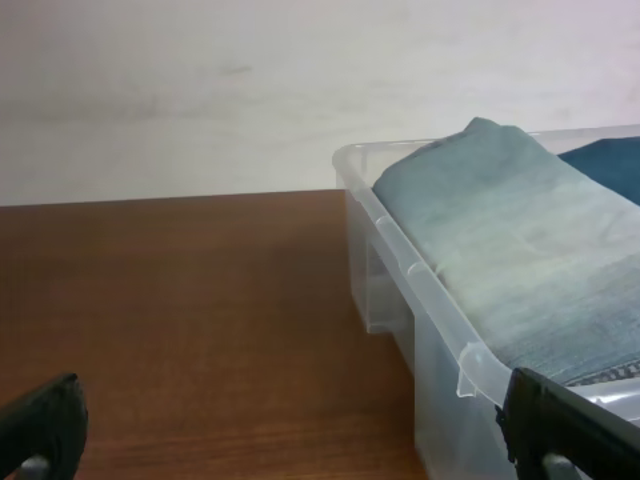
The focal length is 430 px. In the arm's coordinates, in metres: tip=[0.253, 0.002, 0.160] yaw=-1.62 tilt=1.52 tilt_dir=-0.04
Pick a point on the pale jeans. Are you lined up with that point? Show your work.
Pale jeans: pixel (538, 254)
Where the gripper would land if lowered vertically: below the picture
Offset right in the picture: about 0.135 m
Offset up in the picture: about 0.146 m
Picture right, in the arm's axes = (cos(yaw), sin(yaw)) = (cos(-1.62), sin(-1.62)) = (-0.049, -0.999)
Picture up, in the arm's axes = (-sin(yaw), cos(yaw)) = (0.999, -0.049)
Move = offset right * picture right + offset up * picture up = 0.135 * (-0.049, -0.999) + 0.146 * (0.999, -0.049) = (0.139, -0.142) m
Goal = tip + move = (0.253, 0.002) + (0.139, -0.142) = (0.392, -0.140) m
Length of the move = sqrt(0.139^2 + (-0.142)^2) = 0.199 m
Lined up (within 0.02 m)? 0.199 >= 0.02, so no
